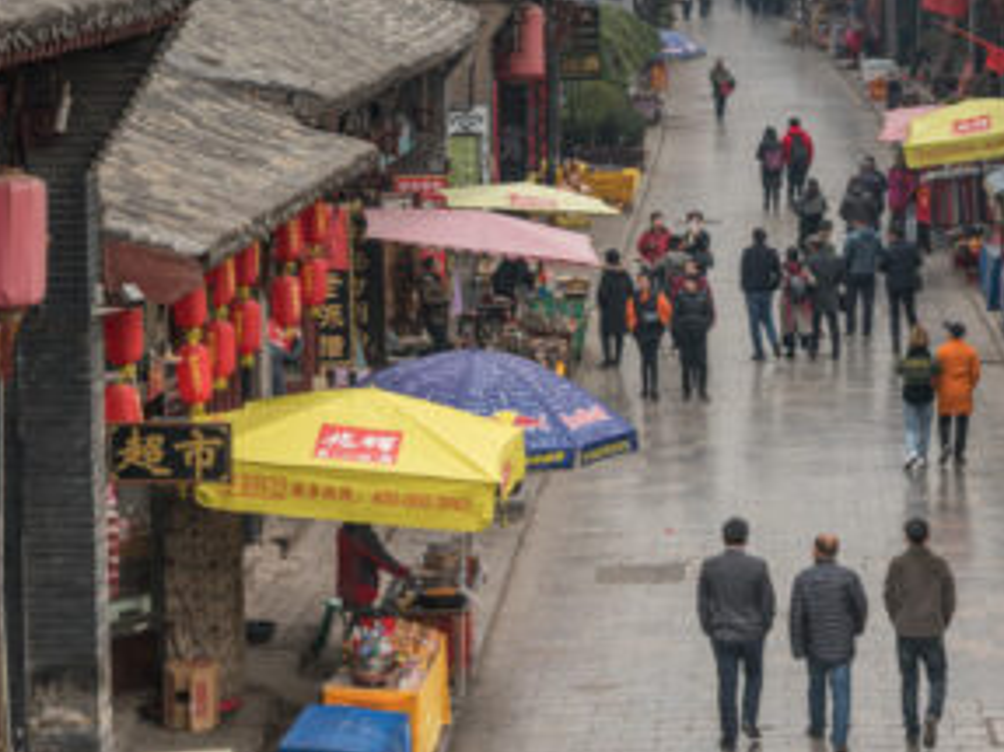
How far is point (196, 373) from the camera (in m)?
14.324
